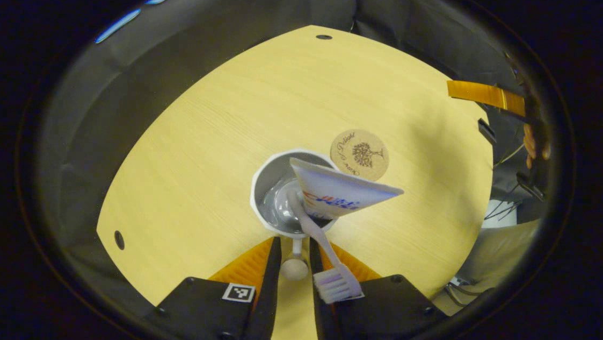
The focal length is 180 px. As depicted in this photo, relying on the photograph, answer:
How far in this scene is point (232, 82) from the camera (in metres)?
0.30

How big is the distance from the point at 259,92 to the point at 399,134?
276 millimetres

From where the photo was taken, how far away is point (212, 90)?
11.83 inches

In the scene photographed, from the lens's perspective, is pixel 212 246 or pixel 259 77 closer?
pixel 212 246

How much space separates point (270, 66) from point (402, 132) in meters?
0.31

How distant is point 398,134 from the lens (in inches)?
10.52

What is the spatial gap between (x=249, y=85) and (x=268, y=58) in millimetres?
111

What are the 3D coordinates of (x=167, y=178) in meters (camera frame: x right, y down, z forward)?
(-0.246, 0.020, 0.246)

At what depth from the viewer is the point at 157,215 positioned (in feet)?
0.74

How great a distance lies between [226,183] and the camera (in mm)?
242

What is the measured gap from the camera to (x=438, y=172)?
24.3cm

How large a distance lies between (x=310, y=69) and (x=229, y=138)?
240 mm

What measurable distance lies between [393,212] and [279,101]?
0.927ft

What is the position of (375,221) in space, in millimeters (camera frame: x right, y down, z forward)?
(107, 85, 222)

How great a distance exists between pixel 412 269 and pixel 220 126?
17.29 inches

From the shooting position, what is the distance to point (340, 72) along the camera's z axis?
307 millimetres

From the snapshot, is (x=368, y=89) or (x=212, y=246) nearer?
(x=212, y=246)

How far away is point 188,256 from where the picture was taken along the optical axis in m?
0.21

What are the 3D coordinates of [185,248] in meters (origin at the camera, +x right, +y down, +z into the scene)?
(-0.193, 0.153, 0.213)

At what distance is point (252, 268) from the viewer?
3.47 inches
